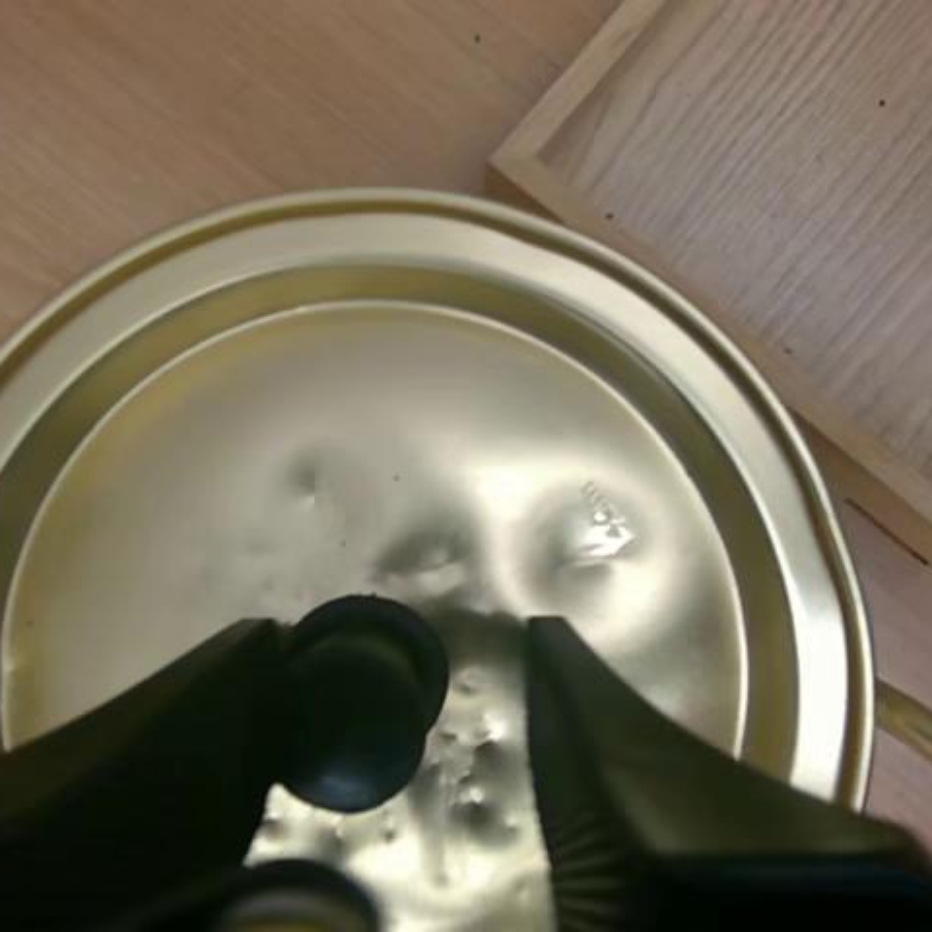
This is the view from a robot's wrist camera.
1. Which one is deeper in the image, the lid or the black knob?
It would be the lid.
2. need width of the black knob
Around 2.4cm across.
